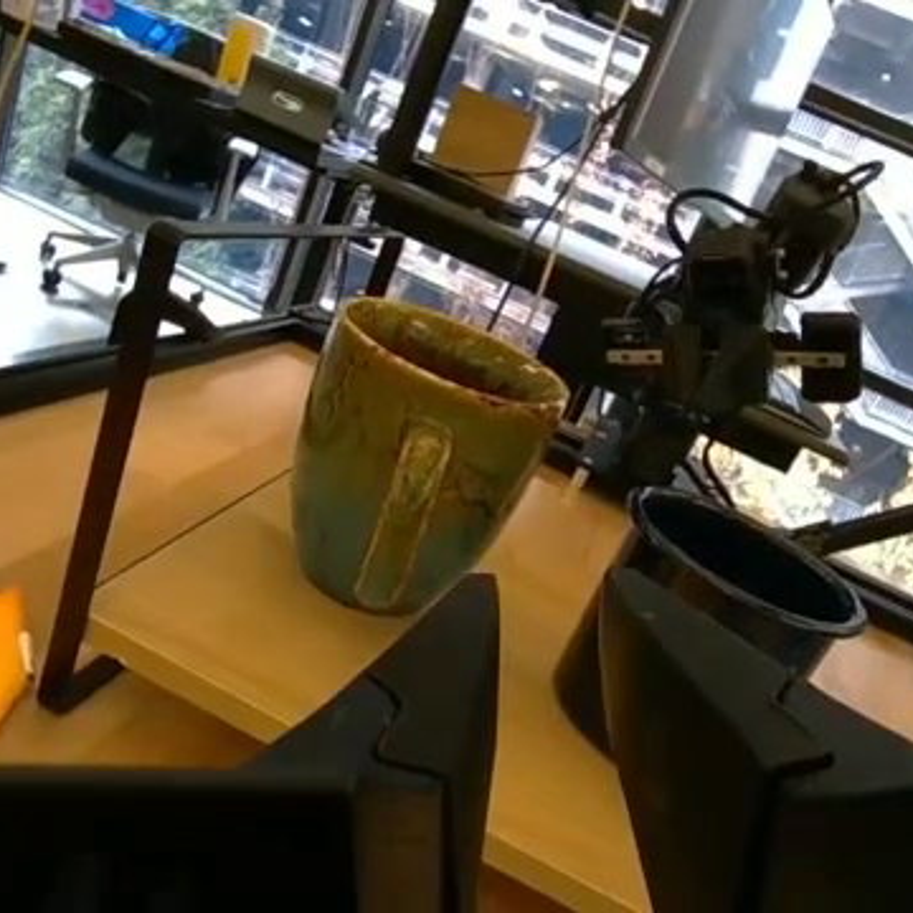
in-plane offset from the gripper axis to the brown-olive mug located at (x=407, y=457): Left by 3.2 centimetres, then down by 4.1 centimetres.
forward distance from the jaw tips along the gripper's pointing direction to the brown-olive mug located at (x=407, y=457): 17.9 centimetres.
